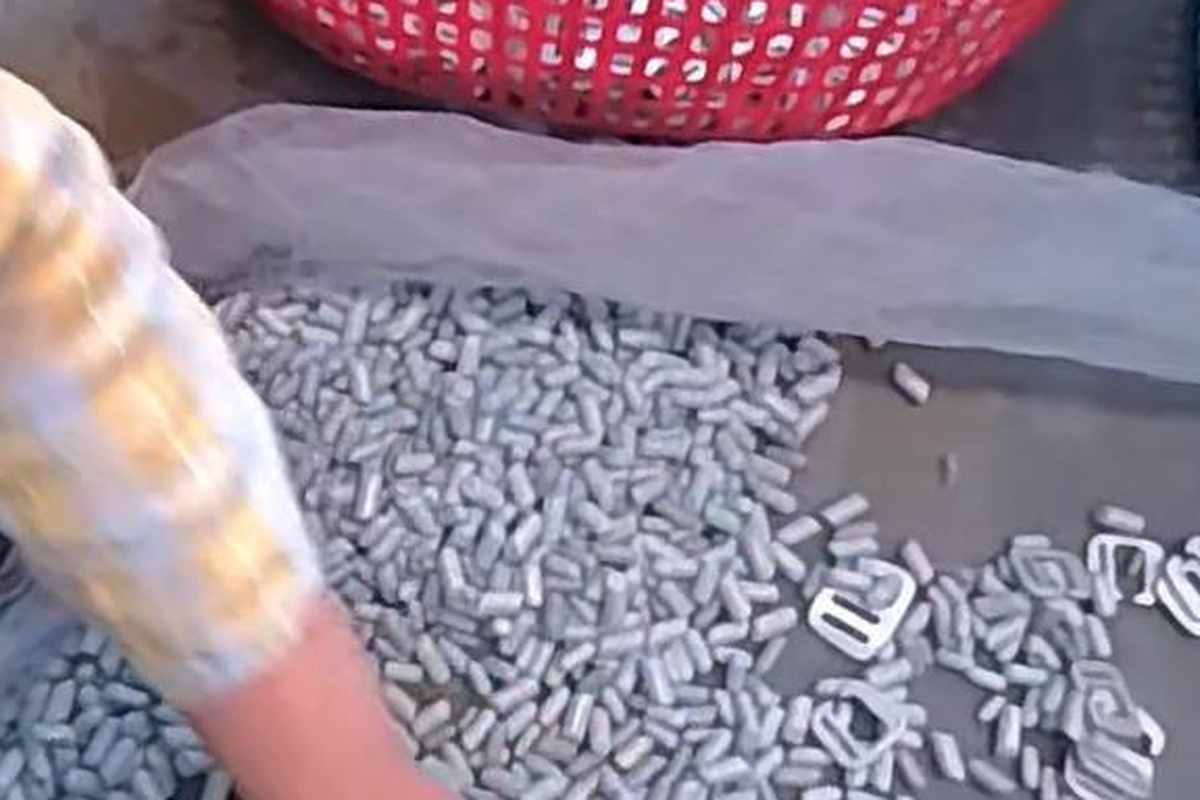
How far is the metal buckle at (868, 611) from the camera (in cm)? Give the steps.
Edges: (888, 560), (838, 653)
Actual span ≈ 4.4 cm
Span in the image = sqrt((888 - 838)^2 + (653 - 560)^2) = 106 px
Focal length ≈ 1370 px
Distance from the camera = focal length * actual span / span in the image = 1370 * 4.4 / 106 = 56.9 cm
